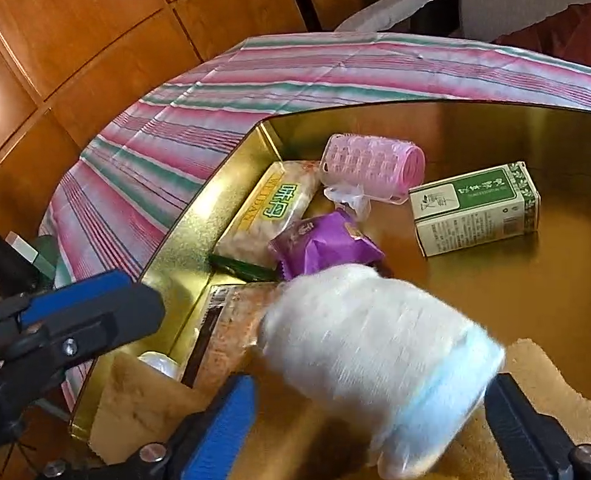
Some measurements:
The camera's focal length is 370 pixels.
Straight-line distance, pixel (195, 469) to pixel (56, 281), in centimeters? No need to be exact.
44 cm.

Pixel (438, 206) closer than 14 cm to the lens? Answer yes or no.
No.

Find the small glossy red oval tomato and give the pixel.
I don't see a small glossy red oval tomato.

